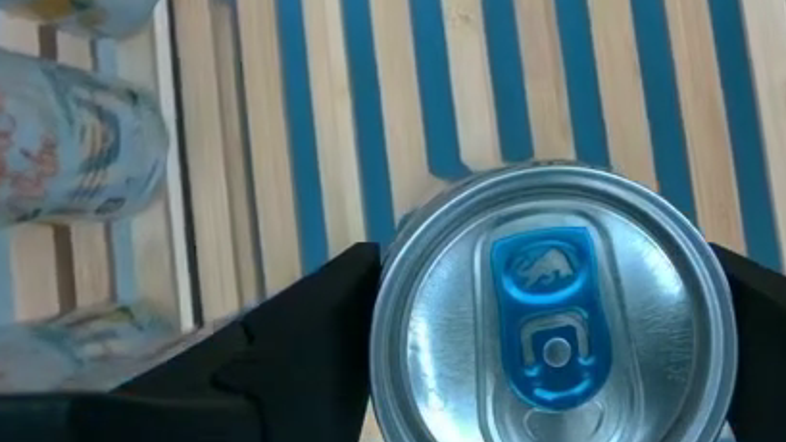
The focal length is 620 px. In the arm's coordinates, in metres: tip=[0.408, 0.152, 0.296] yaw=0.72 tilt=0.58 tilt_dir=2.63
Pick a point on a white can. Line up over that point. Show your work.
White can: pixel (10, 139)
Where the gripper would land: (538, 272)
Gap right in the image ≈ -0.147 m
Gap up in the image ≈ 0.039 m
Image right, in the arm's axes = (cos(yaw), sin(yaw)) = (cos(0.72), sin(0.72)) = (0.752, 0.659)
Image up, in the arm's axes = (-sin(yaw), cos(yaw)) = (-0.659, 0.752)
Move = gap right × image right + gap up × image up = -0.147 × (0.752, 0.659) + 0.039 × (-0.659, 0.752) = (-0.136, -0.068) m
Goal = tip + move = (0.408, 0.152) + (-0.136, -0.068) = (0.272, 0.084) m
Length of the move = √((-0.136)² + (-0.068)²) = 0.152 m
Lined up before the move (within 0.02 m)? 0.152 ≥ 0.02, so no
